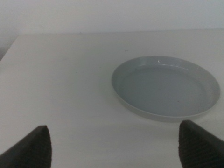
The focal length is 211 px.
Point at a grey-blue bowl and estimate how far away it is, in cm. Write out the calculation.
Position in the image: (165, 87)
Opposite edges: (113, 87), (220, 90)
Size in pixels = √((220 - 113)² + (90 - 87)²) = 107 px
Actual size ≈ 18.2 cm
Depth = focal length × actual size / size in pixels = 211 × 18.2 / 107 = 35.9 cm
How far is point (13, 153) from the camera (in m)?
0.085
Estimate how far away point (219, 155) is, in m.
0.080
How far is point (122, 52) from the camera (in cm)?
50.6
